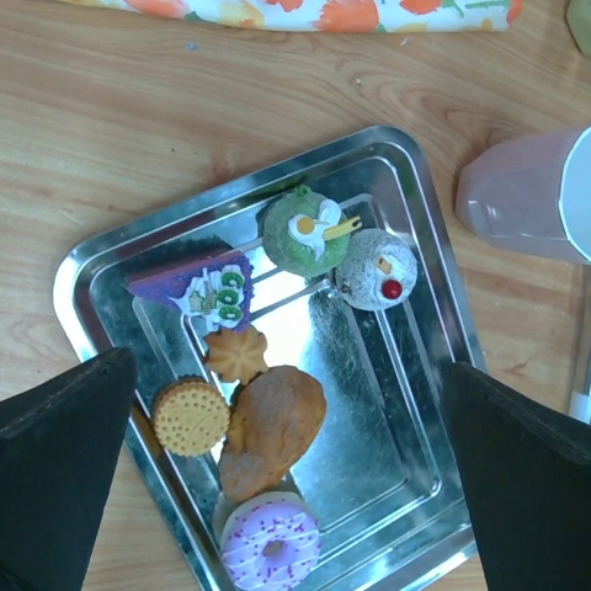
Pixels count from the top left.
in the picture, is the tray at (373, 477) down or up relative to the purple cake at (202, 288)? down
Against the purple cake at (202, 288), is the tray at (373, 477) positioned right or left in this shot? right
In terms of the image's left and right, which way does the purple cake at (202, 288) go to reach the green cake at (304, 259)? right
